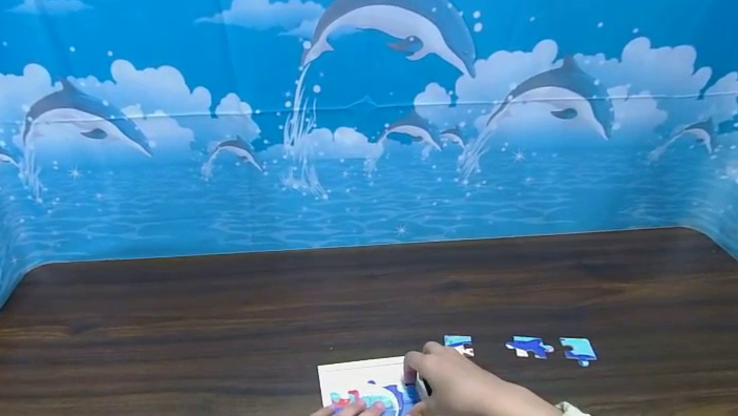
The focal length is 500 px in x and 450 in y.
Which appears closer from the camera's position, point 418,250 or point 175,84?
point 175,84

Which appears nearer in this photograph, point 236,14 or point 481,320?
point 236,14

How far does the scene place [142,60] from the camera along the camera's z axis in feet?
1.80

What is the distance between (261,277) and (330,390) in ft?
0.80

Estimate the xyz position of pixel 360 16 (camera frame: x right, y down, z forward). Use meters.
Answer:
(-0.012, -0.236, 0.558)

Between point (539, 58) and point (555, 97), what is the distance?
2.43 inches

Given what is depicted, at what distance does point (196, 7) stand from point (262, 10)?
7.3 cm

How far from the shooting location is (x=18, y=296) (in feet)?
2.16

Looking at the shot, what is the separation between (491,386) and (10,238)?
0.66 meters

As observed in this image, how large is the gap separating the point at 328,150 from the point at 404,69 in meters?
0.14

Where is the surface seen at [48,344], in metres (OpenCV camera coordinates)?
(-0.403, 0.191, 0.575)

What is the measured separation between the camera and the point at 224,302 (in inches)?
25.87

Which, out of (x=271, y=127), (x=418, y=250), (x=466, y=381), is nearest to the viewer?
(x=466, y=381)

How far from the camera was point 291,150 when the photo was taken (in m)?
0.64

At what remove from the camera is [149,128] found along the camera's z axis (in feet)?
1.97

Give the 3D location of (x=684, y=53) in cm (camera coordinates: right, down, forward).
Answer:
(35.2, -19.4, 61.8)

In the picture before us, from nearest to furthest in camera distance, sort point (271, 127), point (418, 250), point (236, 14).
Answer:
1. point (236, 14)
2. point (271, 127)
3. point (418, 250)

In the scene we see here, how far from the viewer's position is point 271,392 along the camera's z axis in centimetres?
52.4

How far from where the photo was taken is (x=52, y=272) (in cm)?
70.5

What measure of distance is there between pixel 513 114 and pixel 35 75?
1.910 feet

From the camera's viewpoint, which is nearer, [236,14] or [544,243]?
[236,14]

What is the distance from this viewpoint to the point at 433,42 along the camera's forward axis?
583mm

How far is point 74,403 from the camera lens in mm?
501
